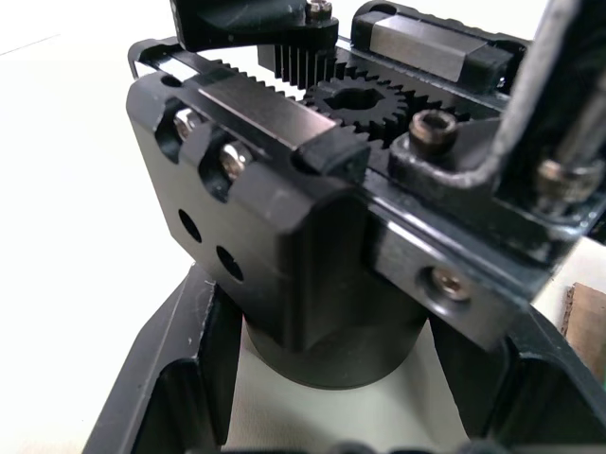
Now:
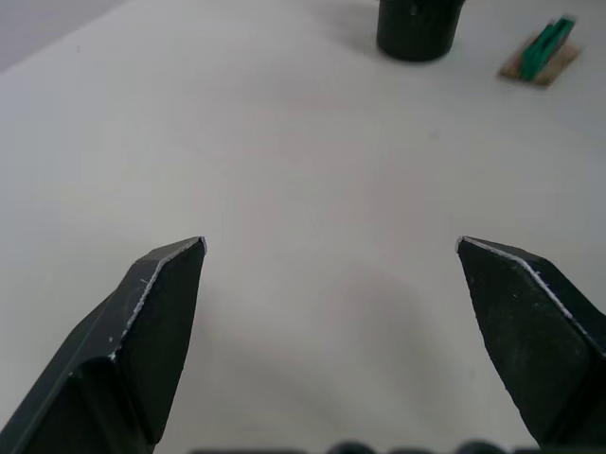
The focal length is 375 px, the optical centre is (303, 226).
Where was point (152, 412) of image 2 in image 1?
on the gripper
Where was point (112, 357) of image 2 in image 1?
on the gripper
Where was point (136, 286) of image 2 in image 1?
on the gripper
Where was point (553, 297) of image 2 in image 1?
on the gripper
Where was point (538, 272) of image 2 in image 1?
on the gripper
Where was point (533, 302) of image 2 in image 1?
on the gripper
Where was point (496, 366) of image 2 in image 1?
on the gripper
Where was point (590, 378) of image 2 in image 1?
on the gripper
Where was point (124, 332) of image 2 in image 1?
on the gripper
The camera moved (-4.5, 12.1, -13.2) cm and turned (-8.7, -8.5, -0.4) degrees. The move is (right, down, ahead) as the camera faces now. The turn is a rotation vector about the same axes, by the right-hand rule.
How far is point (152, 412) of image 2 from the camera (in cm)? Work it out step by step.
In image 1: it moves with the camera, so can't triangulate
Depth by eye ≈ 6.6 cm
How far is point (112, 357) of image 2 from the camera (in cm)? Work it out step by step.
In image 1: it moves with the camera, so can't triangulate
Depth by eye ≈ 5.7 cm
